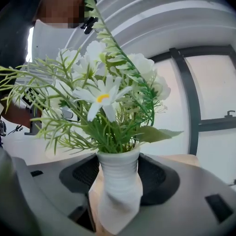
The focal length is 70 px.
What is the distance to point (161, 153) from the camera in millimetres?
674

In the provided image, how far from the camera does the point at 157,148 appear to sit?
2.317ft

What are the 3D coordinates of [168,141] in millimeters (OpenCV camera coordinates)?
(546, 251, 635)

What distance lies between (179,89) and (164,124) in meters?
0.410

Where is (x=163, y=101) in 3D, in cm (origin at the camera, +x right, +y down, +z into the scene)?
(50.2, -18.7, 67.4)

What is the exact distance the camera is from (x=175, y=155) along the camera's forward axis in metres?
0.557

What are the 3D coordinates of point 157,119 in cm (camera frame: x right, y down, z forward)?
(44.1, 2.2, 71.9)

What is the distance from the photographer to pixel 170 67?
596 mm

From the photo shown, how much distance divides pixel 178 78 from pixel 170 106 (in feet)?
1.099

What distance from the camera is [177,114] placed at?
586mm

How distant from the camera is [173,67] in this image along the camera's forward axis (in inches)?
22.48

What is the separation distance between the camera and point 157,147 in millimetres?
703

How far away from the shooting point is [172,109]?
2.024 ft

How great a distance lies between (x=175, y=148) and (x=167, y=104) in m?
0.489

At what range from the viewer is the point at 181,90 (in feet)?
1.804
